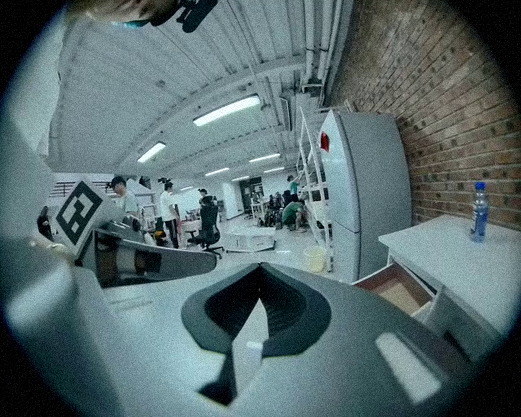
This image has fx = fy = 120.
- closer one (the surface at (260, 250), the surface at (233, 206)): The surface at (260, 250)
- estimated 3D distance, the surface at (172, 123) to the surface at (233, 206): 2.91 m
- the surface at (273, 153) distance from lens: 4.09 m
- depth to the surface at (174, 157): 3.43 m
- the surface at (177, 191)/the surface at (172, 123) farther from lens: The surface at (177, 191)
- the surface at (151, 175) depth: 3.50 m
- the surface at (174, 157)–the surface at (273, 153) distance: 3.34 m
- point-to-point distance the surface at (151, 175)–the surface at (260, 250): 4.54 m
